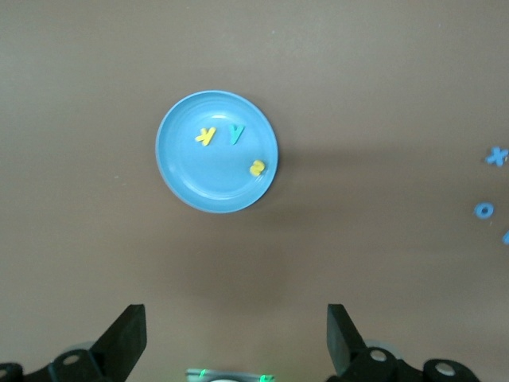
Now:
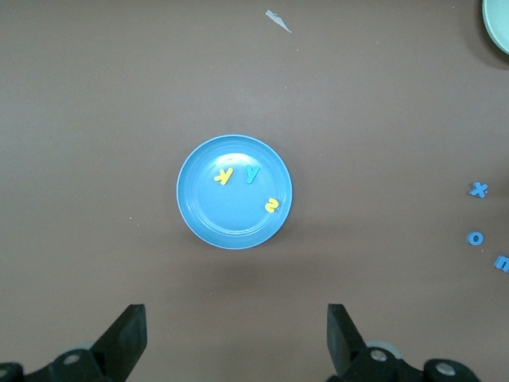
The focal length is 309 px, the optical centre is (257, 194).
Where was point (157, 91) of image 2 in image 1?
[130, 39]
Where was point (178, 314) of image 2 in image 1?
[168, 270]
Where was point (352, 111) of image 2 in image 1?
[352, 60]
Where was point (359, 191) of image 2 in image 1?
[355, 154]
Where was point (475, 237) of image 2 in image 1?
[485, 209]
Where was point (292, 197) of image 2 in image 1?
[278, 160]
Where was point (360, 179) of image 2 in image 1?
[357, 141]
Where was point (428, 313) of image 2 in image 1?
[420, 283]
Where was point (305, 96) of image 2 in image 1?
[297, 43]
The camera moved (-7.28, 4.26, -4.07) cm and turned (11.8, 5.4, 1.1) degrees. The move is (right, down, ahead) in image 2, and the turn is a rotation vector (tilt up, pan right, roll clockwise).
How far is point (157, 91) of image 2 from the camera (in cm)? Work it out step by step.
Same point in image 1: (130, 39)
Lens distortion: small
Corrected for the turn = (130, 39) rotated by (-11.8, -5.4, -1.1) degrees = (104, 110)
Parallax in x = 104 - 157 = -53 px
Pixels from centre = 104 - 257 = -153 px
Depth = (focal length · move right - pixels from centre · move ahead) / parallax = (309 · (-7.28) - (-153) · (-4.07)) / (-53) = (-2249.52 - 622.71) / (-53) = -2872.23 / (-53) = 54.2 cm
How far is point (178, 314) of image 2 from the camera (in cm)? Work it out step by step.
Same point in image 1: (168, 270)
Lens distortion: small
Corrected for the turn = (168, 270) rotated by (-11.8, -5.4, -1.1) degrees = (129, 349)
Parallax in x = 129 - 178 = -49 px
Pixels from centre = 129 - 257 = -128 px
Depth = (focal length · move right - pixels from centre · move ahead) / parallax = (309 · (-7.28) - (-128) · (-4.07)) / (-49) = (-2249.52 - 520.96) / (-49) = -2770.48 / (-49) = 56.5 cm
